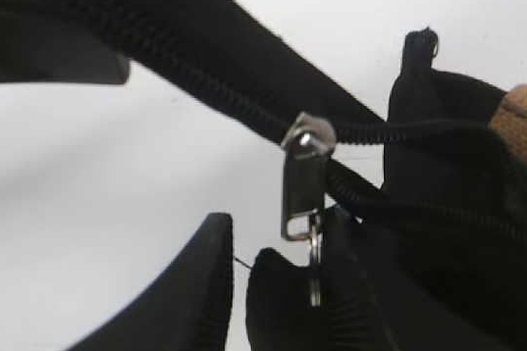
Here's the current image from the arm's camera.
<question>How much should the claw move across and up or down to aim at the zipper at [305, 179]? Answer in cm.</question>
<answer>right: 0.6 cm, up: 2.2 cm</answer>
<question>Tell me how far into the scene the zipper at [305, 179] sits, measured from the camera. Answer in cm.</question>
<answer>about 11.0 cm</answer>
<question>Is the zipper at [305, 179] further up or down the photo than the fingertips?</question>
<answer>up</answer>
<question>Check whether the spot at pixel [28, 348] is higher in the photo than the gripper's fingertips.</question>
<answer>no</answer>
